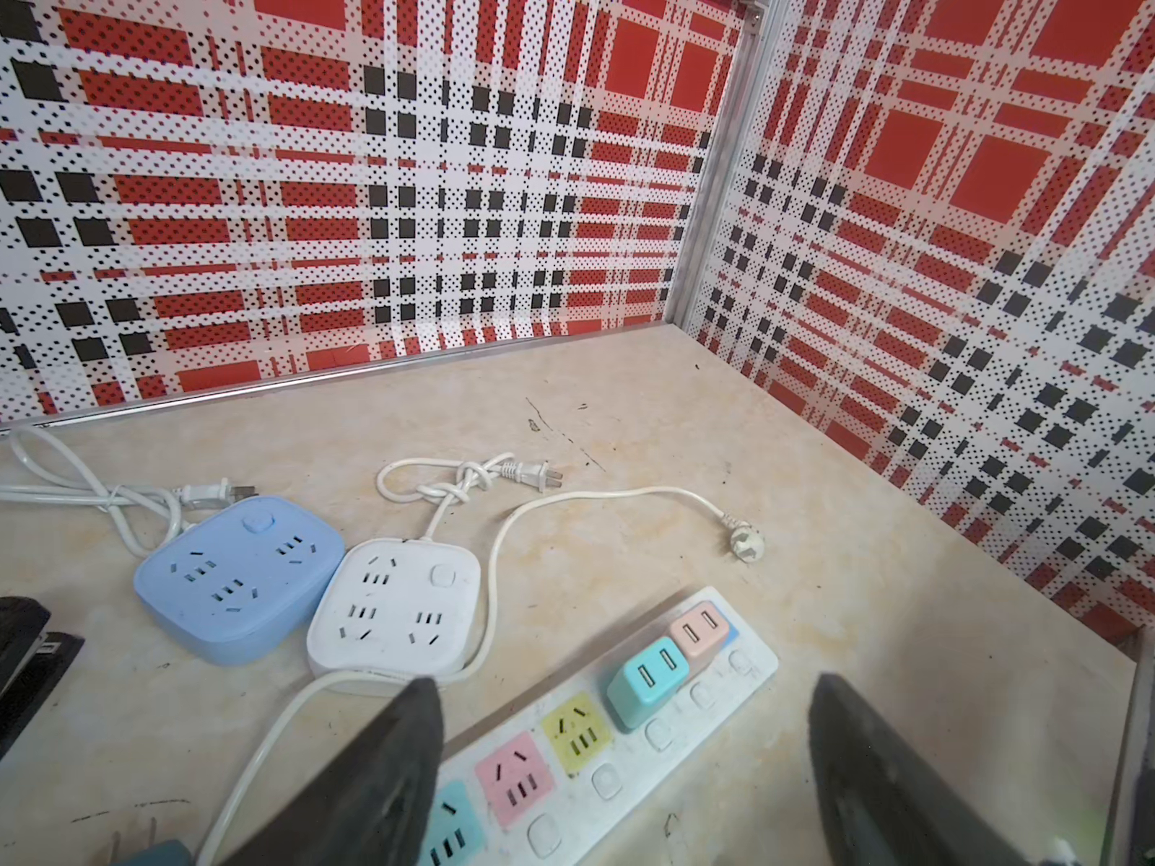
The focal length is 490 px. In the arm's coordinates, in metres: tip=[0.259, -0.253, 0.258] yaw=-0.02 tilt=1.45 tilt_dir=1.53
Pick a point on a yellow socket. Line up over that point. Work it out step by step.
Yellow socket: at (574, 731)
Going straight down, the gripper lands: below the picture
Error right in the picture ≈ 0.017 m
Error up in the picture ≈ 0.102 m
Picture right, in the arm's axes = (cos(yaw), sin(yaw)) = (cos(-0.02), sin(-0.02)) = (1.000, -0.020)
Picture up, in the arm's axes = (-sin(yaw), cos(yaw)) = (0.020, 1.000)
Move = error right × picture right + error up × picture up = 0.017 × (1.000, -0.020) + 0.102 × (0.020, 1.000) = (0.019, 0.102) m
Target = tip + move = (0.259, -0.253) + (0.019, 0.102) = (0.278, -0.151) m
Distance to move = √(0.019² + 0.102²) = 0.104 m
Lined up to begin with (within 0.02 m)? 0.104 ≥ 0.02, so no
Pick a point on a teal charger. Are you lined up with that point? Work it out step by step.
Teal charger: at (646, 690)
Going straight down, the gripper lands: below the picture
Error right in the picture ≈ 0.051 m
Error up in the picture ≈ 0.106 m
Picture right, in the arm's axes = (cos(yaw), sin(yaw)) = (cos(-0.02), sin(-0.02)) = (1.000, -0.020)
Picture up, in the arm's axes = (-sin(yaw), cos(yaw)) = (0.020, 1.000)
Move = error right × picture right + error up × picture up = 0.051 × (1.000, -0.020) + 0.106 × (0.020, 1.000) = (0.053, 0.105) m
Target = tip + move = (0.259, -0.253) + (0.053, 0.105) = (0.312, -0.148) m
Distance to move = √(0.053² + 0.105²) = 0.118 m
Lined up (within 0.02 m)? 0.118 ≥ 0.02, so no
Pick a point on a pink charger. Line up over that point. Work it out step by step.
Pink charger: at (702, 633)
Going straight down, the gripper lands: below the picture
Error right in the picture ≈ 0.090 m
Error up in the picture ≈ 0.144 m
Picture right, in the arm's axes = (cos(yaw), sin(yaw)) = (cos(-0.02), sin(-0.02)) = (1.000, -0.020)
Picture up, in the arm's axes = (-sin(yaw), cos(yaw)) = (0.020, 1.000)
Move = error right × picture right + error up × picture up = 0.090 × (1.000, -0.020) + 0.144 × (0.020, 1.000) = (0.093, 0.142) m
Target = tip + move = (0.259, -0.253) + (0.093, 0.142) = (0.352, -0.111) m
Distance to move = √(0.093² + 0.142²) = 0.170 m
Lined up to begin with (within 0.02 m)? 0.170 ≥ 0.02, so no
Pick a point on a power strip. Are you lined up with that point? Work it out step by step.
Power strip: at (743, 668)
Going straight down, the gripper lands: below the picture
Error right in the picture ≈ 0.137 m
Error up in the picture ≈ 0.154 m
Picture right, in the arm's axes = (cos(yaw), sin(yaw)) = (cos(-0.02), sin(-0.02)) = (1.000, -0.020)
Picture up, in the arm's axes = (-sin(yaw), cos(yaw)) = (0.020, 1.000)
Move = error right × picture right + error up × picture up = 0.137 × (1.000, -0.020) + 0.154 × (0.020, 1.000) = (0.140, 0.151) m
Target = tip + move = (0.259, -0.253) + (0.140, 0.151) = (0.399, -0.102) m
Distance to move = √(0.140² + 0.151²) = 0.206 m
Lined up (within 0.02 m)? 0.206 ≥ 0.02, so no
